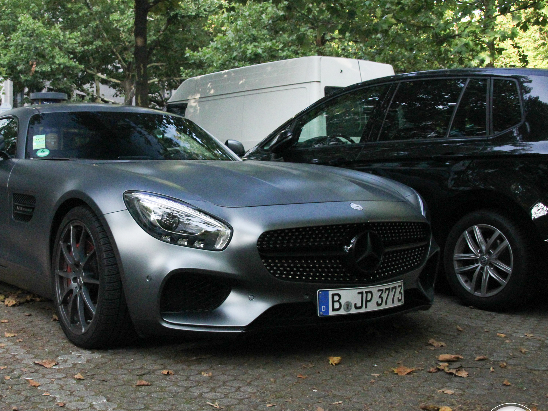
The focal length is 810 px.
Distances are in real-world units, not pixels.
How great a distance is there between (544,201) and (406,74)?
177 cm

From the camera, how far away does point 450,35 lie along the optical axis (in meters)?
17.3

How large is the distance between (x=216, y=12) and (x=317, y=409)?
31.3m

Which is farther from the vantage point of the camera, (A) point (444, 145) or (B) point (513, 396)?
(A) point (444, 145)

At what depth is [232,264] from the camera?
12.7 feet

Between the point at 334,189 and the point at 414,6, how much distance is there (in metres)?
14.0

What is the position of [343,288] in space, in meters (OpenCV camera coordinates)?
(0.35, 0.42, 4.11)

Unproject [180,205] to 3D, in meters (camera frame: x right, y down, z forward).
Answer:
(-0.47, 0.00, 4.02)

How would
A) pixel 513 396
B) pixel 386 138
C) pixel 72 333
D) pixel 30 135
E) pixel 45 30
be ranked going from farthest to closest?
pixel 45 30 → pixel 386 138 → pixel 30 135 → pixel 72 333 → pixel 513 396

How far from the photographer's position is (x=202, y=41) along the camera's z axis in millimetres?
34369

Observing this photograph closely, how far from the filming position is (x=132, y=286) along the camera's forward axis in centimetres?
401

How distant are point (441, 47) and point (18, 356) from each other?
15.7 metres

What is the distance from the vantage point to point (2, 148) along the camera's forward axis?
18.3 ft

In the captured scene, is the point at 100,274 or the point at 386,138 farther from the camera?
the point at 386,138

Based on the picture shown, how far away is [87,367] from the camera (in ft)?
13.2

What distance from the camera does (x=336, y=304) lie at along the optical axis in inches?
161

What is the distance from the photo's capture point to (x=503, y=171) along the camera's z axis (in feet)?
18.3

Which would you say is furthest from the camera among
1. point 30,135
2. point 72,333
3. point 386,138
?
point 386,138

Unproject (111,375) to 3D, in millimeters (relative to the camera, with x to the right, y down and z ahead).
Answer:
(-787, 823, 3902)

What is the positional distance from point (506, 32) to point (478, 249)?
11.3 metres

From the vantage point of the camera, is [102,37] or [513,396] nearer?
[513,396]

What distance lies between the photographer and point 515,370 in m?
4.17

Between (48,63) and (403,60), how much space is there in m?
17.0
